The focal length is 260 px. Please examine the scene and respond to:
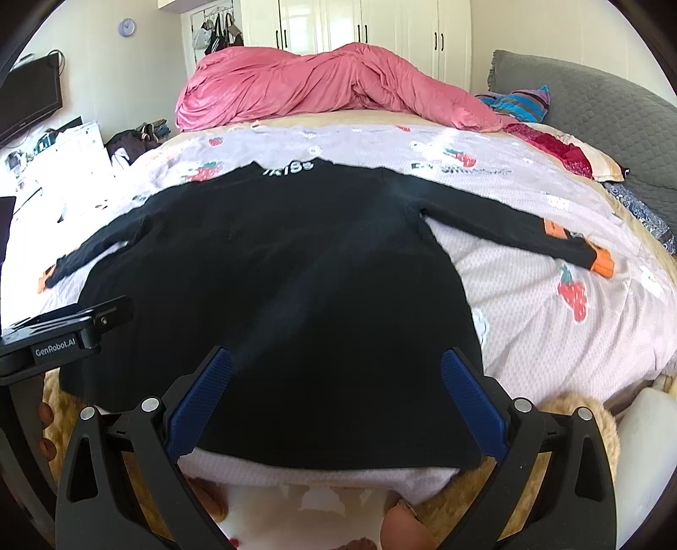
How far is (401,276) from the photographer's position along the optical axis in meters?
0.215

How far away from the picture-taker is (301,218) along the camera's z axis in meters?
0.305

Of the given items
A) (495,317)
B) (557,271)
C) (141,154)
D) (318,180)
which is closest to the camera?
(495,317)

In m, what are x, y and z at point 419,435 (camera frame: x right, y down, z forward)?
(0.055, 0.104, 0.142)

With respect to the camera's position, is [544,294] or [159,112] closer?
[544,294]

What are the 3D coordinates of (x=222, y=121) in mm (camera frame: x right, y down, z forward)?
(-567, -780, 1032)

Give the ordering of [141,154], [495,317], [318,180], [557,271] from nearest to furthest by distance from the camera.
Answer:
[495,317] → [557,271] → [318,180] → [141,154]

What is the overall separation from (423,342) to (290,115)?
1231mm

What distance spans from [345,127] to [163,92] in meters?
2.737

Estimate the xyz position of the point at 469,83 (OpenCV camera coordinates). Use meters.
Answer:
(1.464, -2.132, 1.966)

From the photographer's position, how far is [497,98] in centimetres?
107.6

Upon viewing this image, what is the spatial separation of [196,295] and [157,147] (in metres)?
2.035

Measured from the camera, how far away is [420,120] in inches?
36.07

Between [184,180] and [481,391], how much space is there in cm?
58.6

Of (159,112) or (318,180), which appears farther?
(159,112)

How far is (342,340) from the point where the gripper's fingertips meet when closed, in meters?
0.052

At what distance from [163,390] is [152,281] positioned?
0.388 ft

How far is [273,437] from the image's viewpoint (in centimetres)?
14.7

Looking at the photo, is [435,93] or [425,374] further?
[435,93]

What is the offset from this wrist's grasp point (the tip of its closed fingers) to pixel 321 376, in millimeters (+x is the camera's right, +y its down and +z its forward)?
(-11, 30, 37)

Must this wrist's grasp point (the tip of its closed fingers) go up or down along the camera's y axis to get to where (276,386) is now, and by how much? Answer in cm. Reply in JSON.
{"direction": "down", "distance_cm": 3.7}

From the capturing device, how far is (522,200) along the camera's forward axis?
34.2cm

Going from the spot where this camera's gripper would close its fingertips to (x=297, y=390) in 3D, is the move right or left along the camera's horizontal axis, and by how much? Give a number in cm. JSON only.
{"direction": "left", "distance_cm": 2.7}

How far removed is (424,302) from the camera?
194 mm

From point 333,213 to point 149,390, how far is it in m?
0.271

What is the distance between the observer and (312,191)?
0.356 m

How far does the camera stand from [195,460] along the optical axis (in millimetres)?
144
